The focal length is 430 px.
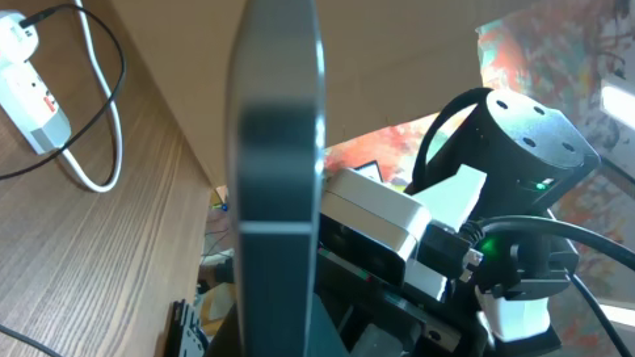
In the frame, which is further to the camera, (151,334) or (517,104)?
(151,334)

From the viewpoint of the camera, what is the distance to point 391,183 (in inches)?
104.59

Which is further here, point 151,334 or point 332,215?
point 151,334

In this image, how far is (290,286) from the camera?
0.054 meters

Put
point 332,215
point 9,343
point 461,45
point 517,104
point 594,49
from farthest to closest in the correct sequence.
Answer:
point 594,49 > point 461,45 > point 9,343 > point 517,104 > point 332,215

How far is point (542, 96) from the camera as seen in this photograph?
2543 millimetres

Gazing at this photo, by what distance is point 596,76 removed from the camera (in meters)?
2.516

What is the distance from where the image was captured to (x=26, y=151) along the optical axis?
43.3 cm

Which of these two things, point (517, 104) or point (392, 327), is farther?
point (517, 104)

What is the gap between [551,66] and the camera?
8.014ft

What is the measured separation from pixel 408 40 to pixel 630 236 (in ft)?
10.112

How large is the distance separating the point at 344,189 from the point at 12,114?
1.403 feet

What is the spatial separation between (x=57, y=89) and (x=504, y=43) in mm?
2341

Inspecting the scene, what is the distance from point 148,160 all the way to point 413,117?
57.5cm

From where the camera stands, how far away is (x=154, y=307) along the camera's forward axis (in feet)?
1.948

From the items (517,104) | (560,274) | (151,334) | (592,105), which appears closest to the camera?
(517,104)

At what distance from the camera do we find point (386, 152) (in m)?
2.544

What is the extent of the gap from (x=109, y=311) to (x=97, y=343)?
0.043 metres

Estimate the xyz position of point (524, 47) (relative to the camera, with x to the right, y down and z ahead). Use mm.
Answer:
(1111, -708, 2363)

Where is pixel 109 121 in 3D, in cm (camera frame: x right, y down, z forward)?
(-31.7, -8.7, 62.0)

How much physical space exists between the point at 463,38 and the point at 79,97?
0.720 meters

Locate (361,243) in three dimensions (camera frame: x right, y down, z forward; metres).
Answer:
(0.016, 0.025, 0.166)

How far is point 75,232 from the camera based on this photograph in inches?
18.69
